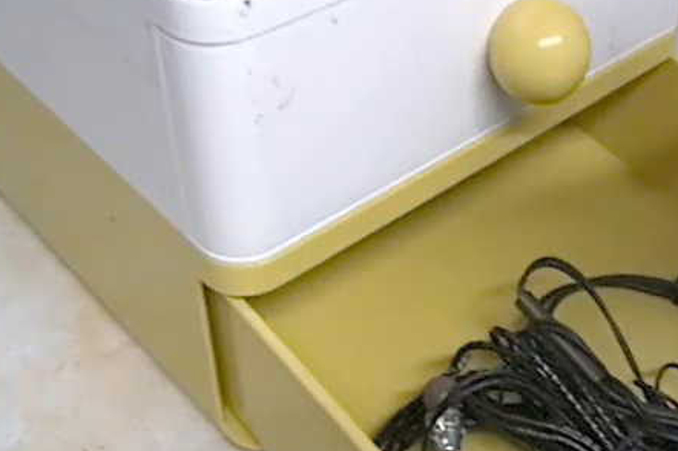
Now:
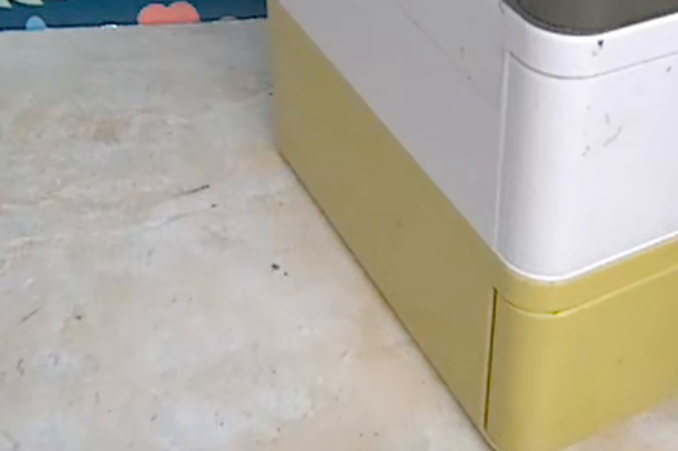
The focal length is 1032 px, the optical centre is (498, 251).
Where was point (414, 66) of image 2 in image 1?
[70, 49]
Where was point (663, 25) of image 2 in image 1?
out of view
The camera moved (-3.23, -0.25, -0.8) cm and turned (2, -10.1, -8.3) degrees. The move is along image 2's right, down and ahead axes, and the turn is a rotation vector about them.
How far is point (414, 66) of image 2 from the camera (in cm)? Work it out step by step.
Same point in image 1: (70, 49)
Lens distortion: small, but non-square pixels can throw off triangulation
Depth ≈ 30.4 cm
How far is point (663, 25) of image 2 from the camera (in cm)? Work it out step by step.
Same point in image 1: out of view, so can't triangulate
Depth ≈ 24.5 cm
